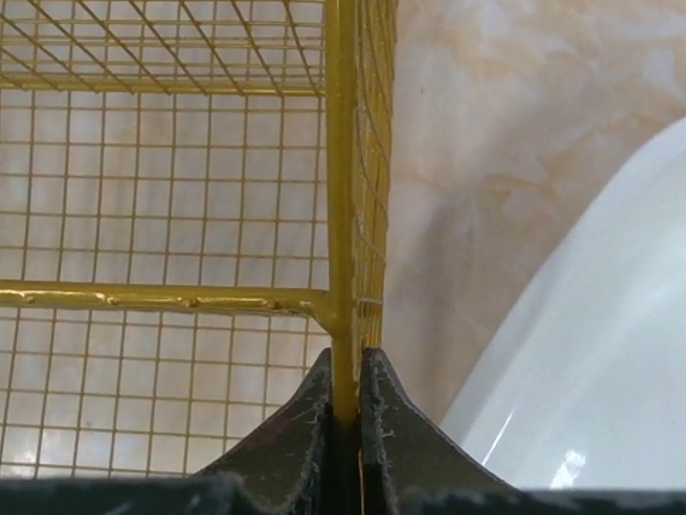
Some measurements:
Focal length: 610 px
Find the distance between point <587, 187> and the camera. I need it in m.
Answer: 0.243
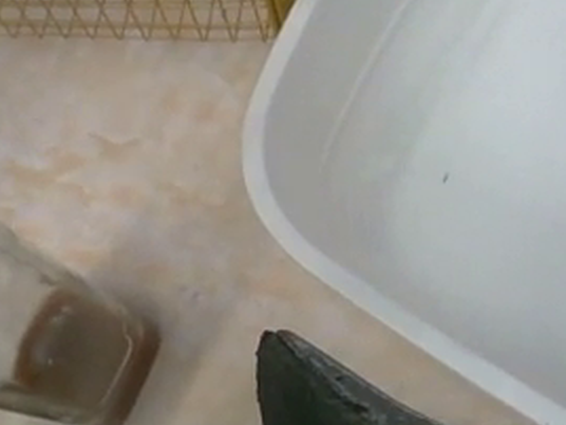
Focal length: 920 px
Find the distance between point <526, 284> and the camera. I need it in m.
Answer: 0.398
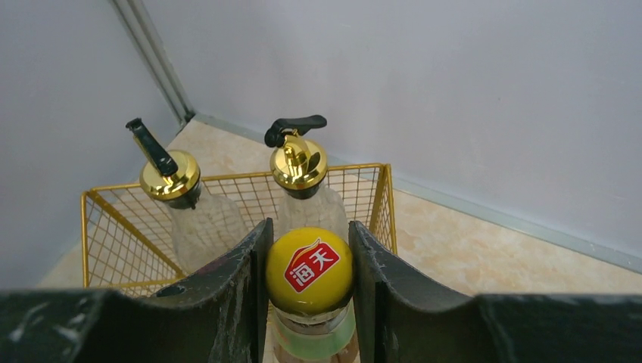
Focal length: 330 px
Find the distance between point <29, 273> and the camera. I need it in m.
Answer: 0.483
